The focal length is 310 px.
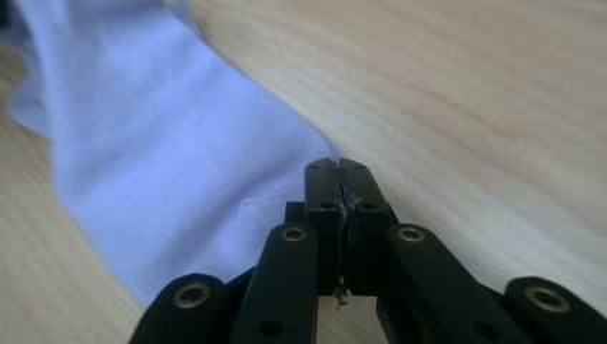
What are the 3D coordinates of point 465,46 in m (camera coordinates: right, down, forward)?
(0.079, -0.060, 0.149)

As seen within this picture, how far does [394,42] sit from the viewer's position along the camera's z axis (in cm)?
15.3

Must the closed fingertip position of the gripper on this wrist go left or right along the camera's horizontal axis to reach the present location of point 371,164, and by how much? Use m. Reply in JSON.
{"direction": "right", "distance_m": 0.020}

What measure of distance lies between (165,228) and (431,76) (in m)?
0.129

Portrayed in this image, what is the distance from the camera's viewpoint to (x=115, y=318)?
0.119 meters

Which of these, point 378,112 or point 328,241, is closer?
point 328,241

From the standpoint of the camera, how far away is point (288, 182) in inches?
3.84

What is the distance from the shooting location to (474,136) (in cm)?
13.2

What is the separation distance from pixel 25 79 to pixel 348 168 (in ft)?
0.583

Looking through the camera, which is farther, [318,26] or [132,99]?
[318,26]

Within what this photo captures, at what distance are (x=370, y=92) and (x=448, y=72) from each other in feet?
0.125

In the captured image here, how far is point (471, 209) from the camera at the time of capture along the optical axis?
4.79 inches

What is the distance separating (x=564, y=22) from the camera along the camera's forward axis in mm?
149

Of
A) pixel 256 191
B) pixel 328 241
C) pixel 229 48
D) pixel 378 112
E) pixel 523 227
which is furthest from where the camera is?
pixel 229 48

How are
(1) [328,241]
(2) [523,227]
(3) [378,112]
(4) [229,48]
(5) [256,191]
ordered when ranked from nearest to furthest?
1. (1) [328,241]
2. (5) [256,191]
3. (2) [523,227]
4. (3) [378,112]
5. (4) [229,48]

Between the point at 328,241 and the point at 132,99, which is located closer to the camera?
the point at 328,241

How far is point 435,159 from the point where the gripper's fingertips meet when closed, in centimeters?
5.1

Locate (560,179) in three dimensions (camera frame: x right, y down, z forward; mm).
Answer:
(103, 3, 123)

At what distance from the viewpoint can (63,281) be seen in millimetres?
126

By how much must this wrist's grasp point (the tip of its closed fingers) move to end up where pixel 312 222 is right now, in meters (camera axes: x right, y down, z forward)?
(-0.007, 0.005, -0.041)

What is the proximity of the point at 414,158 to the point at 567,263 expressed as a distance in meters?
0.065

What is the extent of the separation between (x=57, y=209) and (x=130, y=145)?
0.070 meters

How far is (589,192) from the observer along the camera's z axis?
120mm

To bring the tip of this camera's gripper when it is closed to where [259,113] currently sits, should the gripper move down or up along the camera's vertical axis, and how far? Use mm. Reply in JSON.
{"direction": "up", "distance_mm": 26}

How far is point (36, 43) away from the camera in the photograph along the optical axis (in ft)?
0.340

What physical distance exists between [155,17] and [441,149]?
0.125 meters

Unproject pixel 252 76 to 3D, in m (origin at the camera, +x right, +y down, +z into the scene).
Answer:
(-0.025, -0.047, 0.153)
